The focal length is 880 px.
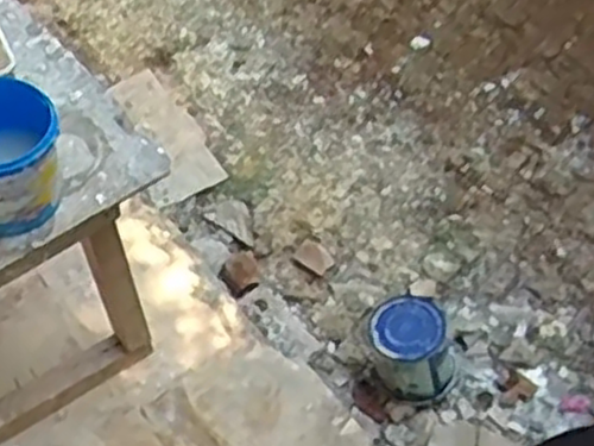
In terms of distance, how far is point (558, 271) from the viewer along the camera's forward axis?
2.110 m

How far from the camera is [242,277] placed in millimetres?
1966

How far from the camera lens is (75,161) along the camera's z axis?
4.281 feet

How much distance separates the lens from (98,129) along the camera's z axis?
1336 mm

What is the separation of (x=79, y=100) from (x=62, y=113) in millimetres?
34

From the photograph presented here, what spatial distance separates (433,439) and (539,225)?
2.116 ft

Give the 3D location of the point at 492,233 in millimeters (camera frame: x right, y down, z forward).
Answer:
(456, 23, 2162)

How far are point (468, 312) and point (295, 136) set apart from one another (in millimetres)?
608

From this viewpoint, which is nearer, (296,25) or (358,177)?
(358,177)

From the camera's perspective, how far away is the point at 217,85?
2.320 meters

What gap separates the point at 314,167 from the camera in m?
2.201

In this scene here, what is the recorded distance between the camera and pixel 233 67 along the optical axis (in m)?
2.386

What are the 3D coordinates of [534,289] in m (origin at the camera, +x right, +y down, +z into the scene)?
(0.527, 0.148, 2.076)

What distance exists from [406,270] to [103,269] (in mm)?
825

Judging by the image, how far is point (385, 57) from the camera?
246.5cm

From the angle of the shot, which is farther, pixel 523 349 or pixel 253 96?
pixel 253 96

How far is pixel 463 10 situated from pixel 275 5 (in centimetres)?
54.0

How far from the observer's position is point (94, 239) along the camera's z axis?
137.5 centimetres

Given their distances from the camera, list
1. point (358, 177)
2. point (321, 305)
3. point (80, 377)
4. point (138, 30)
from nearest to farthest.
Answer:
1. point (80, 377)
2. point (321, 305)
3. point (358, 177)
4. point (138, 30)

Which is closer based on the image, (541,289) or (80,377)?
(80,377)

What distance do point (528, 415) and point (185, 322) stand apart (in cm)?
72.9

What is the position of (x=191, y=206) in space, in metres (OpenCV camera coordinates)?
(-0.251, -0.040, 2.092)

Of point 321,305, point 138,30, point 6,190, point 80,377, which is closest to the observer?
point 6,190
